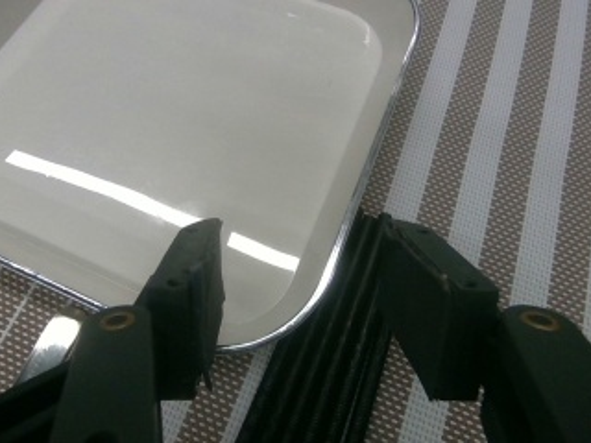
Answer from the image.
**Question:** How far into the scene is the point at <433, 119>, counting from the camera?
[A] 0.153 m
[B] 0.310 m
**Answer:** A

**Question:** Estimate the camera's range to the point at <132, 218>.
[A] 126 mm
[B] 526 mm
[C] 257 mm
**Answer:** A

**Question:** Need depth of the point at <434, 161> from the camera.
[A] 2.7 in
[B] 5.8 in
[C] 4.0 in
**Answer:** B

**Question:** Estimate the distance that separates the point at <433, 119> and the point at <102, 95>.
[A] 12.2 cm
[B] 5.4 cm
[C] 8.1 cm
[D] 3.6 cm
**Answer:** A

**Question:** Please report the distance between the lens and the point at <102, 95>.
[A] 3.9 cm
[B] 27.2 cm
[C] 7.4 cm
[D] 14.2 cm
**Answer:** D

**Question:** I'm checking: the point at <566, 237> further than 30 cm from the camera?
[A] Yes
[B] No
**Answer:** B

